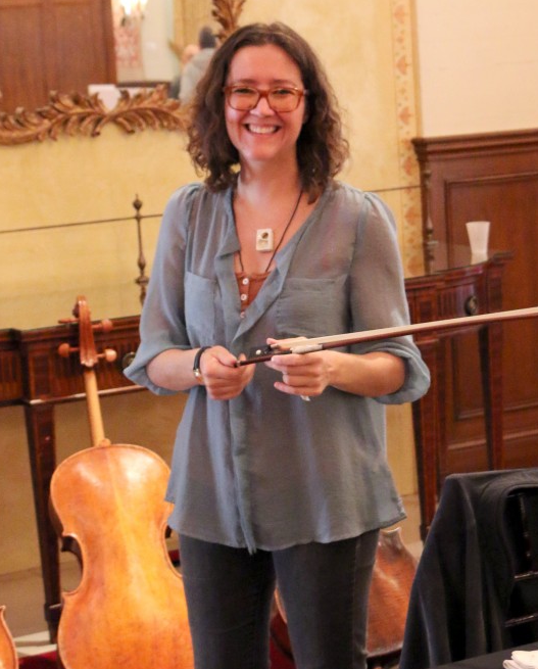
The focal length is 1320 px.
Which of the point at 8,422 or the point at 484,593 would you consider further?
the point at 8,422

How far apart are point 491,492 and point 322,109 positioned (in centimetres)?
64

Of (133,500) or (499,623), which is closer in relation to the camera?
(499,623)

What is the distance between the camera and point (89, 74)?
13.3 ft

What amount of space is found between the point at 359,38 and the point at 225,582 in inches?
113

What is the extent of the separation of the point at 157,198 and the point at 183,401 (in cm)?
66

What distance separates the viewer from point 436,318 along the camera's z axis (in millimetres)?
3894

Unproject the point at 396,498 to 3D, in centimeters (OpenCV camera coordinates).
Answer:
(20, 26, 207)

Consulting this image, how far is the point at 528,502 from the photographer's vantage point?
203 centimetres

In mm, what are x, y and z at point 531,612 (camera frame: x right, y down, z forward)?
(410, 434, 2047)

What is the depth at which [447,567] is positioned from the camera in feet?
6.47

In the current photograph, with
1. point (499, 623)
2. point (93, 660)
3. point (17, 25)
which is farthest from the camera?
point (17, 25)

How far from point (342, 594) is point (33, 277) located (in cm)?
227

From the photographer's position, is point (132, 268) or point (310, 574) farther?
point (132, 268)

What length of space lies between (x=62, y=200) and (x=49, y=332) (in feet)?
2.39

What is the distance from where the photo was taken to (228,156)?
210cm

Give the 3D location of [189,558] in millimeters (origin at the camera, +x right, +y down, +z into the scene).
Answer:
(-125, 350, 2057)

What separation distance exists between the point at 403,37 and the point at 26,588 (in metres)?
2.25

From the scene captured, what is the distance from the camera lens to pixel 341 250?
201 centimetres

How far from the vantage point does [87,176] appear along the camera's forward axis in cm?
411

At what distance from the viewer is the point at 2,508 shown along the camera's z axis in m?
4.09

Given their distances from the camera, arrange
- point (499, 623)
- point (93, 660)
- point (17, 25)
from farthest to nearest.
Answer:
1. point (17, 25)
2. point (93, 660)
3. point (499, 623)

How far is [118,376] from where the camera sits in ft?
11.8
